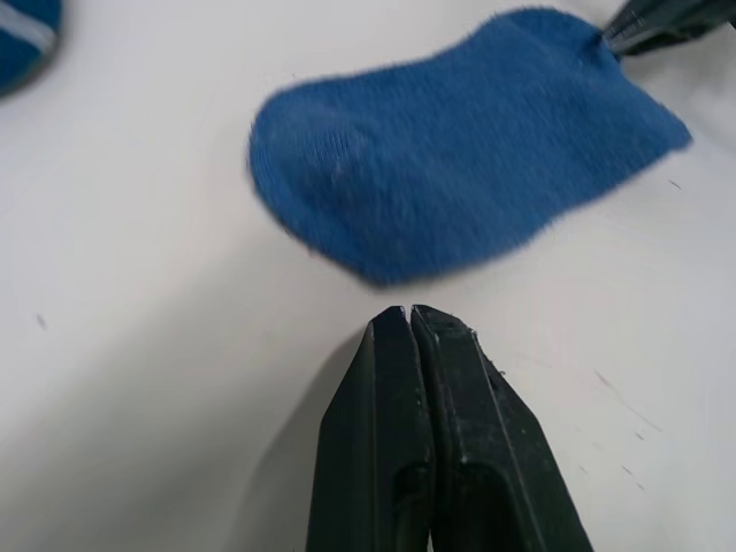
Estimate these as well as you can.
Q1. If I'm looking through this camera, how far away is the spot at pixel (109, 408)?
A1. Around 8.1 cm

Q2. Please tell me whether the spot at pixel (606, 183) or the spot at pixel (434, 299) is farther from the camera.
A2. The spot at pixel (606, 183)

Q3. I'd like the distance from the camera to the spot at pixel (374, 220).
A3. Around 11.1 cm

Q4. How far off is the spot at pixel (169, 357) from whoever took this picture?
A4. Around 8.9 cm

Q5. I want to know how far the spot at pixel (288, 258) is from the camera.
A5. Around 10.6 cm

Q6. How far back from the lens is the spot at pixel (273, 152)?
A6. Around 11.7 cm

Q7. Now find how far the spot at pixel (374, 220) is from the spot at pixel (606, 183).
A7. Around 7.8 cm

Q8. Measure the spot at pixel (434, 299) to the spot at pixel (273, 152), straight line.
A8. Around 5.5 cm

